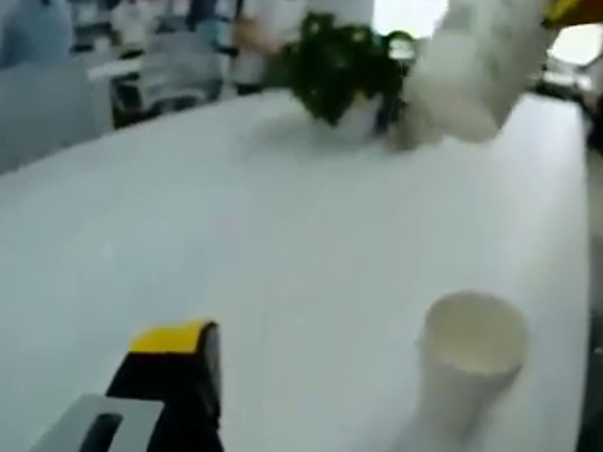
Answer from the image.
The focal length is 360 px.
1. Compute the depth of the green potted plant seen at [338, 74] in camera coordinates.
approximately 72.6 centimeters
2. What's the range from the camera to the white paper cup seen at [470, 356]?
approximately 19.8 centimeters
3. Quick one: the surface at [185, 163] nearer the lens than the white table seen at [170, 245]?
no
